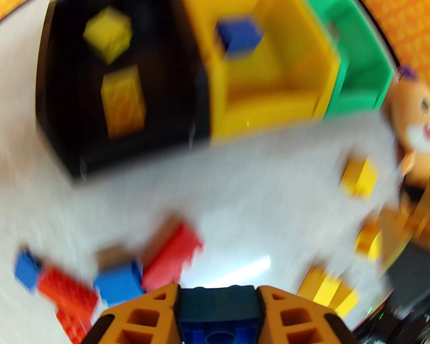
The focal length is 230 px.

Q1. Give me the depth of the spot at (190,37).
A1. 12.7 cm.

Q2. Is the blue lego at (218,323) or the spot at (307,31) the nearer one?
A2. The blue lego at (218,323).

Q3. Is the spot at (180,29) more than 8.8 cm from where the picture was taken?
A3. Yes.

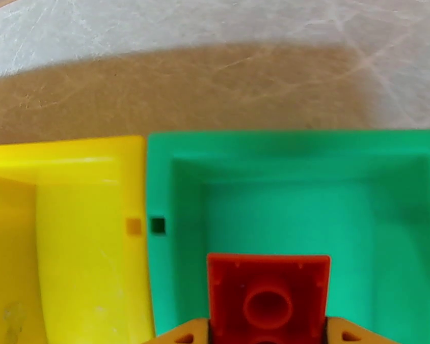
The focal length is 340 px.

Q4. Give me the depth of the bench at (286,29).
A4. 21.0 cm.

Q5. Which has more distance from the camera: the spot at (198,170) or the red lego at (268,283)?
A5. The spot at (198,170).

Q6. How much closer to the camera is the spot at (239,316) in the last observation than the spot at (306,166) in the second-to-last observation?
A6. 15.4 cm.

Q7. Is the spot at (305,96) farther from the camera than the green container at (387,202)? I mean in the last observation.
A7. Yes.

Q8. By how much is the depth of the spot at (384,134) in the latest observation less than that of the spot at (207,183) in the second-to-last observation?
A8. 9.1 cm.

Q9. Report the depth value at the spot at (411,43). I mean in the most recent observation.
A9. 19.9 cm.

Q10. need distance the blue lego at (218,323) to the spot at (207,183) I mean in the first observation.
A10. 14.6 cm.

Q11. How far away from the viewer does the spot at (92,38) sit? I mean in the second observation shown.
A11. 22.6 cm.

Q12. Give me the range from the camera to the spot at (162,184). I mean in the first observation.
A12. 20.1 cm.

